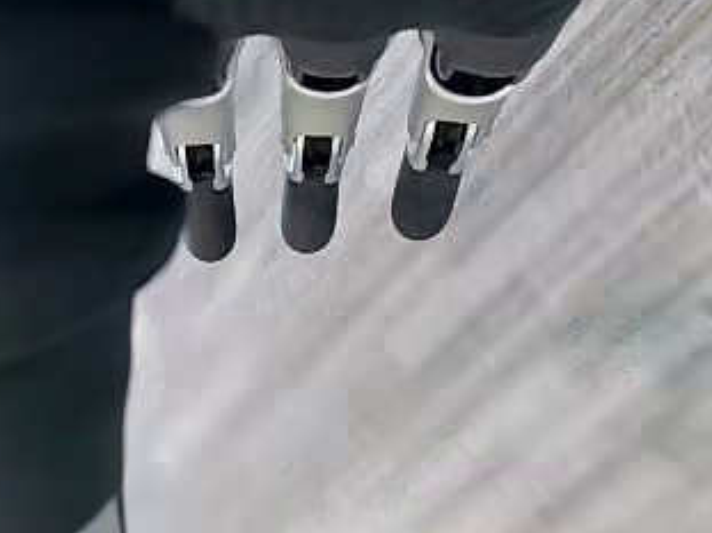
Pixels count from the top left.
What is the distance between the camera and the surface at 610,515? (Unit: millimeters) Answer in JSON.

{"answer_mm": 565}

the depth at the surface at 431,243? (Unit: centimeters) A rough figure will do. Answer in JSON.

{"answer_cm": 62}

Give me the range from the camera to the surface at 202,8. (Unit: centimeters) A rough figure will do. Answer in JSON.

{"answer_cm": 7}

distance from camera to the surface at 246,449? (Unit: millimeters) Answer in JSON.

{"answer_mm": 687}

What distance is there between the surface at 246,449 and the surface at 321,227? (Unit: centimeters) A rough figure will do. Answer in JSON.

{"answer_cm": 54}

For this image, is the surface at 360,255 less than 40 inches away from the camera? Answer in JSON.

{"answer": true}

